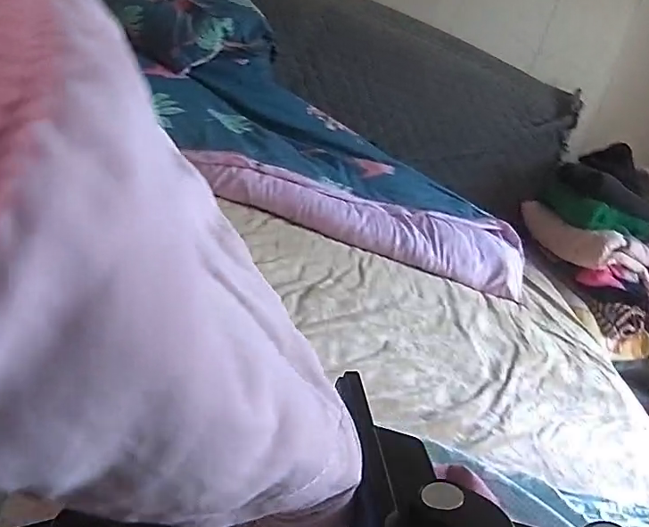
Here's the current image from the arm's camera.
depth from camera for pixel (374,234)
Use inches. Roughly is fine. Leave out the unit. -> 49
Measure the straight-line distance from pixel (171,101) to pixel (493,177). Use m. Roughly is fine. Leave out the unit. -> 1.30
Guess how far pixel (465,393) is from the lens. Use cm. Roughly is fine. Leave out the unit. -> 85
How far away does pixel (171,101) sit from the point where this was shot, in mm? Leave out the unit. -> 1202
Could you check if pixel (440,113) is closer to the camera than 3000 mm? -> Yes
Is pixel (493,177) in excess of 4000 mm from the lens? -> No
